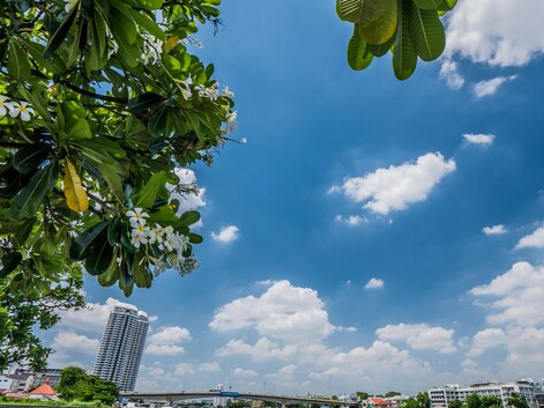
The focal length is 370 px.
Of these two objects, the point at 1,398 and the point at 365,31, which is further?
the point at 1,398

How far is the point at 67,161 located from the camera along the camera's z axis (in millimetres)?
1735

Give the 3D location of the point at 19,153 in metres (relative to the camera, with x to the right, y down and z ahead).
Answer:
(-1.07, -0.22, 1.69)

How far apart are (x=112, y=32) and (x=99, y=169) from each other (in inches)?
23.1

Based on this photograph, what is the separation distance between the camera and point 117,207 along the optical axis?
71.8 inches

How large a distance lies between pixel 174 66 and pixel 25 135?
3.13 feet

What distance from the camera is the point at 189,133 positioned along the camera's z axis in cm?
274

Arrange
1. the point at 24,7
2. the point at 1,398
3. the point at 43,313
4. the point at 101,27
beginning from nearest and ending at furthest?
the point at 101,27 → the point at 24,7 → the point at 43,313 → the point at 1,398

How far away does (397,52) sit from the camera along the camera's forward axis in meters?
1.24

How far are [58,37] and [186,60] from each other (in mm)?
919

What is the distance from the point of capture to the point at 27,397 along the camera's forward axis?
48.2 metres

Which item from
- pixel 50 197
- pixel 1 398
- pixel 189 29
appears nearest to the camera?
pixel 50 197

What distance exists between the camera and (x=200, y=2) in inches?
131

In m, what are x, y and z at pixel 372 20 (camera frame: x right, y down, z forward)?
(0.26, -0.48, 0.96)

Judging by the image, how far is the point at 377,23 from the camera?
3.34ft

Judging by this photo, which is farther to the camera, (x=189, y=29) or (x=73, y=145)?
(x=189, y=29)

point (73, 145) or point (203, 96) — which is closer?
point (73, 145)

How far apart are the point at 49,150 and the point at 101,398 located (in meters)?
61.2

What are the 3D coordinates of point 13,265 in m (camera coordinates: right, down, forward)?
(-1.72, 0.41, 2.67)

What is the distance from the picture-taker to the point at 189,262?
91.1 inches

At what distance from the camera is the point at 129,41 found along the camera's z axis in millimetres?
1677

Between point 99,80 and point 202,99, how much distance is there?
901 mm

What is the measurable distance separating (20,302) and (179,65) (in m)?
9.31
